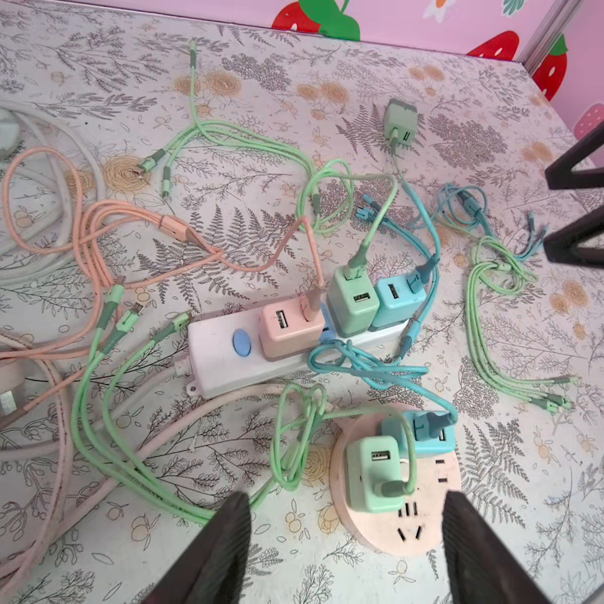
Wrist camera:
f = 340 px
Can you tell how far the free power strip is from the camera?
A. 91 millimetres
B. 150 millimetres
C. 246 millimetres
C
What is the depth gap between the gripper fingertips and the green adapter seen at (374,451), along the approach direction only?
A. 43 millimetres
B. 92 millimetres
B
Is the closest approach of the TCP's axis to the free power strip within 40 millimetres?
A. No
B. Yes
A
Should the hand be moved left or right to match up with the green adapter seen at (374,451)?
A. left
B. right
B
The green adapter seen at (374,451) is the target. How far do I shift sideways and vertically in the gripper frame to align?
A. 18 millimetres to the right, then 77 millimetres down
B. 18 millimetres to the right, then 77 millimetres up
A
